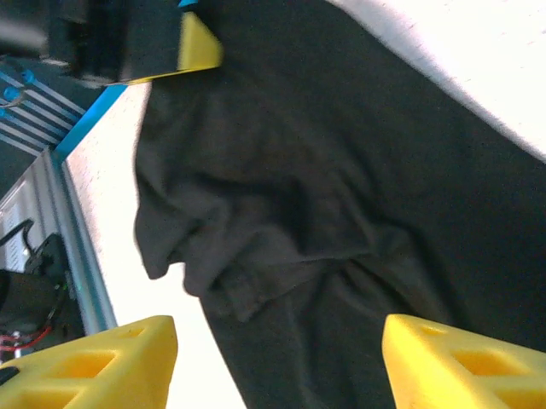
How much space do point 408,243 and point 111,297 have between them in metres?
0.31

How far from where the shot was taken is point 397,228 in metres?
0.23

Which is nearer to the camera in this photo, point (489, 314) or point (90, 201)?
point (489, 314)

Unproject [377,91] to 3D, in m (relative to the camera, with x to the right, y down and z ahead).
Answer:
(0.078, -0.088, 0.251)

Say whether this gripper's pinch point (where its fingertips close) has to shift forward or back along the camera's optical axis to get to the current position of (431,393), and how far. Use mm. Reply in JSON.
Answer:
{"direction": "back", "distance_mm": 27}

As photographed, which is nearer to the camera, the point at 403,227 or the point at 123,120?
the point at 403,227

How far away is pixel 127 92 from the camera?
510 millimetres

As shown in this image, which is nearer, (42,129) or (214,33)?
(214,33)

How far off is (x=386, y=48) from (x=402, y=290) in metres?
0.18

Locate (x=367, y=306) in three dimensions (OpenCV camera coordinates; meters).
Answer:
(0.063, 0.067, 0.226)

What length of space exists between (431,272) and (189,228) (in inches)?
6.78

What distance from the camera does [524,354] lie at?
0.218ft

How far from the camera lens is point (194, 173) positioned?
235 mm

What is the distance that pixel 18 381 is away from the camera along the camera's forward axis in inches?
2.36

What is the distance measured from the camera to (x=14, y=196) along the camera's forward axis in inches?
22.66

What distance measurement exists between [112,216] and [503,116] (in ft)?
1.34

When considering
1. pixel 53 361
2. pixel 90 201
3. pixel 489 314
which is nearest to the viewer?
pixel 53 361

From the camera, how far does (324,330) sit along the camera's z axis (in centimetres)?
23.1

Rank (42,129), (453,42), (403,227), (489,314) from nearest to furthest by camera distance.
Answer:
(489,314) → (403,227) → (453,42) → (42,129)

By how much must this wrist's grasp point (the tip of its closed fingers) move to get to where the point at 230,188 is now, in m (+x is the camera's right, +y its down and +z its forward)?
(-0.031, -0.048, 0.134)

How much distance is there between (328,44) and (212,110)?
103 millimetres

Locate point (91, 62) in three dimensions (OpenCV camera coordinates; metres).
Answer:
(-0.107, -0.085, 0.193)

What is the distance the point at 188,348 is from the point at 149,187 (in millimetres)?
142

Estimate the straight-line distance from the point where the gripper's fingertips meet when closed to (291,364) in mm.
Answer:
159

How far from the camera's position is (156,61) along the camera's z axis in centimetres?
20.5

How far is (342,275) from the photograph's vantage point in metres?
0.24

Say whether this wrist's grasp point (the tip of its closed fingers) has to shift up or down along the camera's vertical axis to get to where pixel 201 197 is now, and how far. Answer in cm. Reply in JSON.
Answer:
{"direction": "up", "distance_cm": 4.2}
